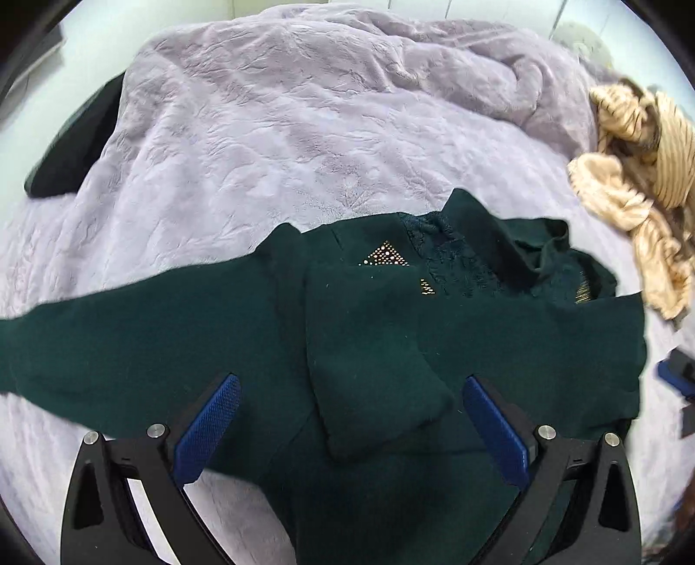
[INFO] nearer the camera, the bed at (282, 131) or the green sweater at (391, 330): The green sweater
[INFO] nearer the camera, the spot at pixel (163, 230) or the spot at pixel (248, 511): The spot at pixel (248, 511)
[INFO] nearer the camera, the spot at pixel (339, 301) or the spot at pixel (474, 302): The spot at pixel (339, 301)
